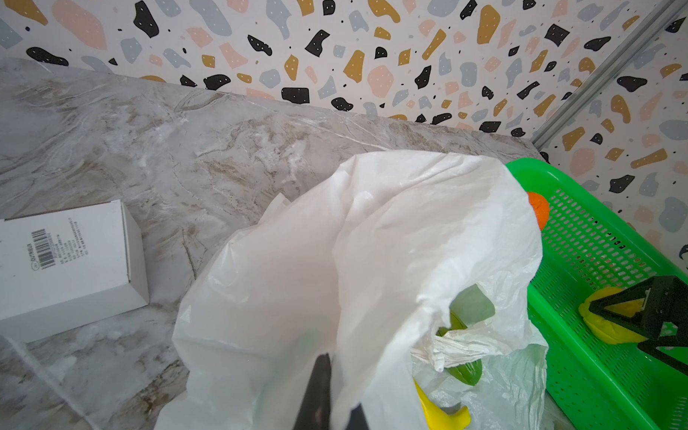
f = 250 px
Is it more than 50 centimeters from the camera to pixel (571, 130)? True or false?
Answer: true
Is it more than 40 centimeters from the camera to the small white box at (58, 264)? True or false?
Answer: false
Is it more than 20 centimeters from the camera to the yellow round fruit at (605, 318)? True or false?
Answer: true
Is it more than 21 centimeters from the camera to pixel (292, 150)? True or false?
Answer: true
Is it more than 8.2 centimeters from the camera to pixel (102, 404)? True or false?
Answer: true
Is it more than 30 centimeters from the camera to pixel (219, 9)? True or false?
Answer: true
